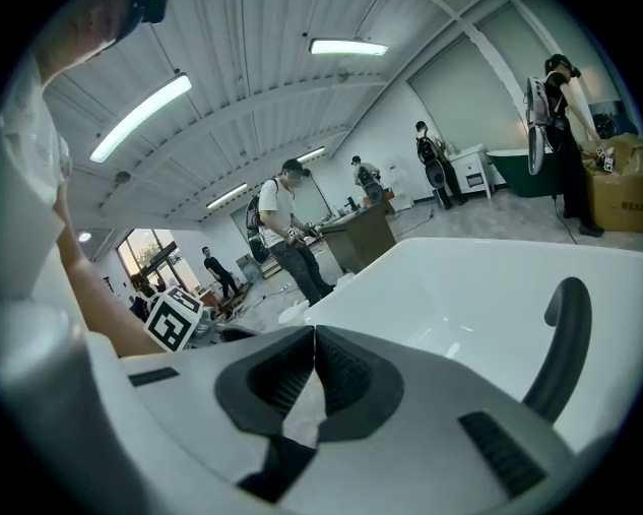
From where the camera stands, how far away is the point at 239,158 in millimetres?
2783

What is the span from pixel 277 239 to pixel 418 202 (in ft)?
12.229

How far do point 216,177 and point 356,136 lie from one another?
396.1cm

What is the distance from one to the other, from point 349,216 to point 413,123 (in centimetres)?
296.5

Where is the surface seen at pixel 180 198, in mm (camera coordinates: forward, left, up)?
(2601, 3215, 1326)

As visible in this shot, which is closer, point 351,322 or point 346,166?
point 351,322

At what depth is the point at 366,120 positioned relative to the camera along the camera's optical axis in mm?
3123

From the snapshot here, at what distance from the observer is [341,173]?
4968 mm

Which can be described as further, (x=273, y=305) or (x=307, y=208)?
(x=307, y=208)

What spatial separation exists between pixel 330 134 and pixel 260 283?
188.91 inches

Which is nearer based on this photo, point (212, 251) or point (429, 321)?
point (429, 321)

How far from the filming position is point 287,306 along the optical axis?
7.207 ft

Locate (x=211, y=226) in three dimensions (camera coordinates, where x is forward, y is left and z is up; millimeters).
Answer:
(4082, 3391, 961)

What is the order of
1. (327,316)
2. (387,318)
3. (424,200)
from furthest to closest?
(424,200)
(387,318)
(327,316)

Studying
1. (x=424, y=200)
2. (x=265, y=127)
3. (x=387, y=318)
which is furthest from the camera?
(x=424, y=200)

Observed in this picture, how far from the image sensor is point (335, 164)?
189.99 inches

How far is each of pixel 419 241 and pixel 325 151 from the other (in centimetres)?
502.2

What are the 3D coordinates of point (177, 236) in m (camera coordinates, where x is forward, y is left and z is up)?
(3.765, 4.587, 0.653)

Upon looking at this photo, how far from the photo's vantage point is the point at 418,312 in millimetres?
761

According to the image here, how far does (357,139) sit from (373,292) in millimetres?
4826

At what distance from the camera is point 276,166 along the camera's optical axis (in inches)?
156.78

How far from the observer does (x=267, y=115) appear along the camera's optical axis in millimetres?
1965

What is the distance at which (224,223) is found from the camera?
416.8 cm
